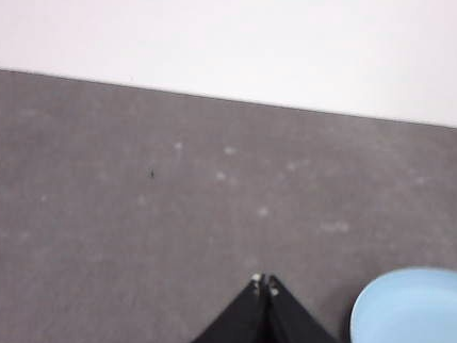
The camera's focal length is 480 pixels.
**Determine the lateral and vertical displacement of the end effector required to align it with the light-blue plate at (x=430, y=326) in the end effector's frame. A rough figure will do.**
right by 14 centimeters, down by 17 centimeters

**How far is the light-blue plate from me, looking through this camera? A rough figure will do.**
40 centimeters

